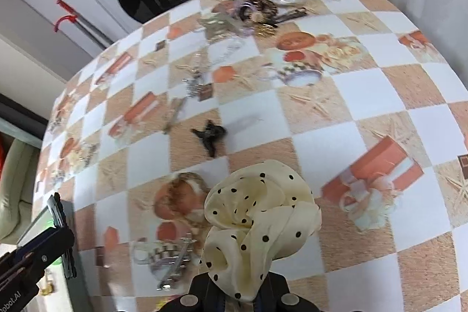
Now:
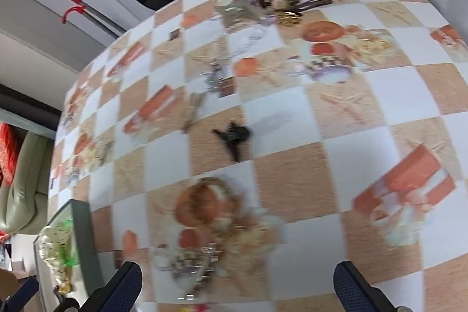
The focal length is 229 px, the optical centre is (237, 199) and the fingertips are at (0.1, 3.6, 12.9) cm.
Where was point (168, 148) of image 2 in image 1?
[150, 148]
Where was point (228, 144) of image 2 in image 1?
[204, 142]
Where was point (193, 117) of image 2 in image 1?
[174, 120]
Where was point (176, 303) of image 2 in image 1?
[155, 296]
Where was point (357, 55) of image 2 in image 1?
[326, 61]
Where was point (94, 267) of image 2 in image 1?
[76, 266]
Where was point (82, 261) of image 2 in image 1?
[64, 261]
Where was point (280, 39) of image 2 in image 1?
[256, 49]
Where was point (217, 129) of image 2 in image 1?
[195, 129]
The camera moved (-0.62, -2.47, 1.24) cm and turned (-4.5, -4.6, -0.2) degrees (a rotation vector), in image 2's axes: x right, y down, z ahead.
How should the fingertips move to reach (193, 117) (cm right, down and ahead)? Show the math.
Same point in image 1: (174, 120)
Lens distortion: too large to triangulate
Depth by eye ≈ 24.5 cm
Right of the camera ≈ -4.9 cm
Down from the camera ≈ -9.2 cm
From the fingertips = (right, down, depth) − fingertips = (-4.9, -9.2, 24.5) − (0.1, 3.6, 12.9) = (-5.0, -12.8, 11.6) cm
Between the fingers? no
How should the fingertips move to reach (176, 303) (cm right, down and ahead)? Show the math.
Same point in image 1: (155, 296)
Lens distortion: noticeable, but triangulation still works here
Without the rotation = (155, 296) rotated by (4.5, 4.6, 0.2) degrees = (177, 273)
Disparity in y = 273 − 303 = -30 px
Pixels from centre = 273 − 199 = 74 px
Depth = (focal length × move down − pixels from centre × move ahead) ÷ disparity = (229 × (-2.47) − 74 × 1.24) ÷ (-30) = (-565.63 − 91.76) ÷ (-30) = -657.39 ÷ (-30) = 21.9 cm
Right of the camera ≈ -6.4 cm
Down from the camera ≈ 11.1 cm
From the fingertips = (right, down, depth) − fingertips = (-6.4, 11.1, 21.9) − (0.1, 3.6, 12.9) = (-6.5, 7.5, 9.0) cm
Between the fingers? no
